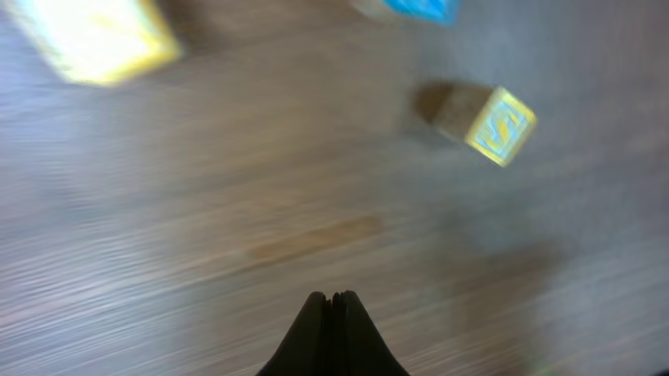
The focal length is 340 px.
[request] For this image, is point (491, 242) less than 15 inches away from the camera? True or false?
[reply] True.
[request] Which is nearest the camera out of point (200, 335) and point (49, 196)? Answer in a sentence.
[reply] That would be point (49, 196).
[request] How far into the scene is point (501, 321), counting from the camera? Answer in a sentence.
[reply] It's about 11 inches away.
[request] What depth does the camera see point (307, 197) at? Tell me briefly.
[reply] 7 inches, roughly.
[request] Camera-to-point (423, 133) range? Tell me briefly.
[reply] Roughly 7 inches from the viewpoint.
[request] What's the z-distance of point (471, 76) from the camera? Answer in a sentence.
[reply] Point (471, 76) sits about 7 inches away.
[request] Measure point (200, 335) to point (423, 133), straight line. Tell me briefly.
[reply] ~7 inches
